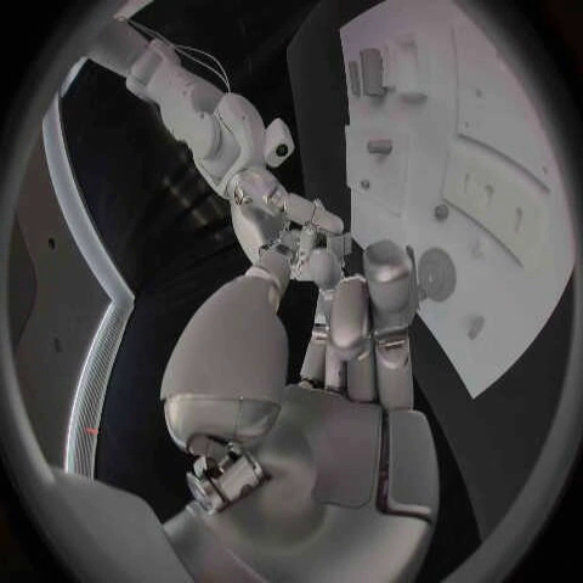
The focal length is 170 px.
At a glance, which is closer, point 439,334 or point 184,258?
point 439,334

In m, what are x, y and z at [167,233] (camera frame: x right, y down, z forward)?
(-1.045, -0.386, 1.078)

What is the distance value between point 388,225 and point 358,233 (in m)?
0.108

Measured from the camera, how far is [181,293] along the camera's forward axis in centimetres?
110.2

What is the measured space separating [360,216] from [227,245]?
132.6cm

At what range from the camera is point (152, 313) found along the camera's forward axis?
1004mm

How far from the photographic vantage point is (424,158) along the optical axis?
138 millimetres

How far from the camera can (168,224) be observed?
1042mm

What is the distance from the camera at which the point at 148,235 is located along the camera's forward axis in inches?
39.70

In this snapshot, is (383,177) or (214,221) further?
(214,221)

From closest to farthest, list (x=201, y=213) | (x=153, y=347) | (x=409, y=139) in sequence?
(x=409, y=139), (x=153, y=347), (x=201, y=213)

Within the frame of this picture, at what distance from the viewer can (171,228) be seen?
1079mm

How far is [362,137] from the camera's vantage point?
0.218 m

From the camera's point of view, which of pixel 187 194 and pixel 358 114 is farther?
pixel 187 194

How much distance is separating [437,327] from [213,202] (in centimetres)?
139.1

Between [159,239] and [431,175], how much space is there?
1.609m

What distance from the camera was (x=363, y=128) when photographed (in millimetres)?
206

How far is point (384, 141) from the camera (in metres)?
0.170

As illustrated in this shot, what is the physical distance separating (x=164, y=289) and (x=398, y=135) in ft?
5.341

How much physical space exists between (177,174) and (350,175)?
119.0cm

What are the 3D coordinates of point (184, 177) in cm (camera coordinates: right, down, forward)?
(-78.5, -65.1, 90.6)

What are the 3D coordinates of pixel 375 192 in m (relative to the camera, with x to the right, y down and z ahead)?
(0.137, -0.137, 0.243)

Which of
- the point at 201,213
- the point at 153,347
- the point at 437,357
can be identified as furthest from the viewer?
the point at 201,213
